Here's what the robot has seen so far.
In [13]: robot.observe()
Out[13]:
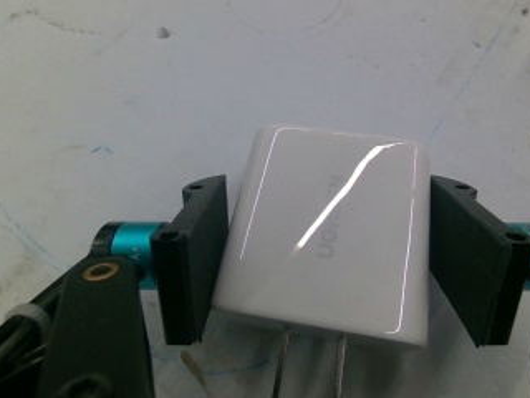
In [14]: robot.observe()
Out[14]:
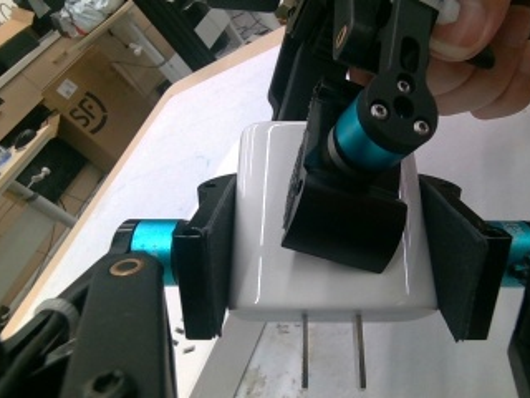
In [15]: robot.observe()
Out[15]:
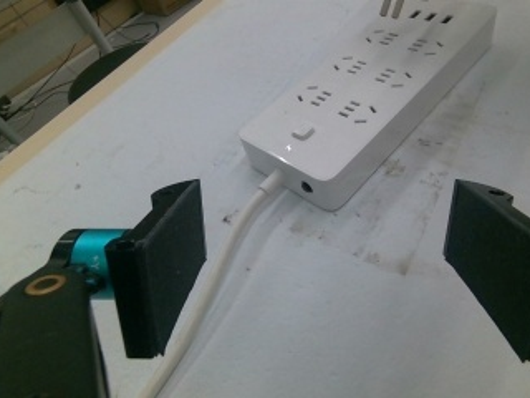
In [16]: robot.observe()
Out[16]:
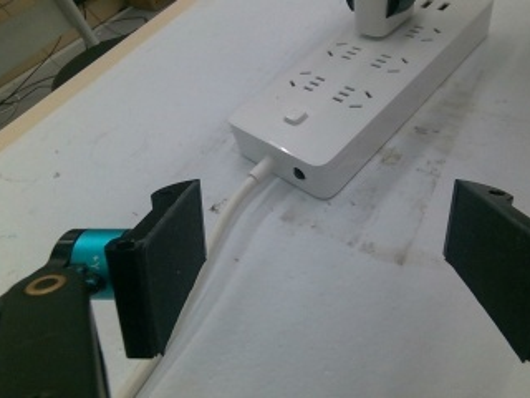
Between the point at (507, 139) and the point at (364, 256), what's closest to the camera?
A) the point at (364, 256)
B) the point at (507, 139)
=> A
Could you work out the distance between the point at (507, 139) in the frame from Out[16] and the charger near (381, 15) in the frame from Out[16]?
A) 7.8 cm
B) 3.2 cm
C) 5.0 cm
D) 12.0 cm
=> D
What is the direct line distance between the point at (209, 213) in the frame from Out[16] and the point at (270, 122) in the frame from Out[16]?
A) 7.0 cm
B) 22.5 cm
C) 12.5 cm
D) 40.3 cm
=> A
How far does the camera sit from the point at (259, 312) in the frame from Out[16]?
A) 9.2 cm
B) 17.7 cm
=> B
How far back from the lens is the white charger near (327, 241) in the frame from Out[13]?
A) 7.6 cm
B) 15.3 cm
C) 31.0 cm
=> A
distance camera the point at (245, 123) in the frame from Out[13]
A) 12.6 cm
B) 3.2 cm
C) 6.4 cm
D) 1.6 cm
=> A
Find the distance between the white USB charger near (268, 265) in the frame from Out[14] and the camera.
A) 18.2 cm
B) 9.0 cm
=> B
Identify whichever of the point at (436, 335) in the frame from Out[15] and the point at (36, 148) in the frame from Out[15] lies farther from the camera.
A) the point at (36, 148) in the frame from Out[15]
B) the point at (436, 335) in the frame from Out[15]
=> A
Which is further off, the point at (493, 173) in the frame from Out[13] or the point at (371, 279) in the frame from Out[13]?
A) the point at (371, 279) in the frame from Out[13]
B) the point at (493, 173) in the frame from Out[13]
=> B
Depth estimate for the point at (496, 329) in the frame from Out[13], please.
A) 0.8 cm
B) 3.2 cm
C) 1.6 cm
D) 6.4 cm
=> D
